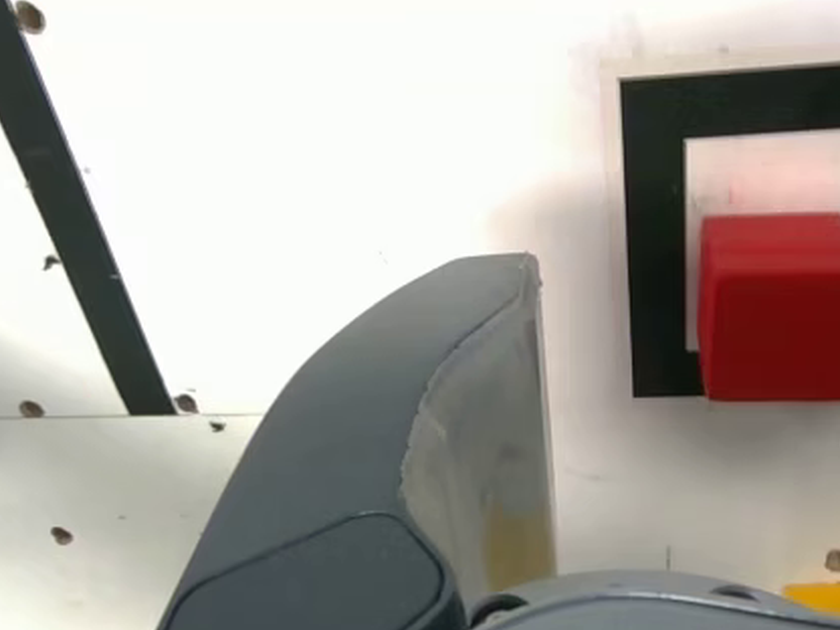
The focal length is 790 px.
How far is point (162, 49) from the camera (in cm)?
22.6
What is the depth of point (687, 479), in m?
0.284
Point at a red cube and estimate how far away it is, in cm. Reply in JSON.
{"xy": [784, 277], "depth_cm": 20.0}
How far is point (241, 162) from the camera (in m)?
0.241
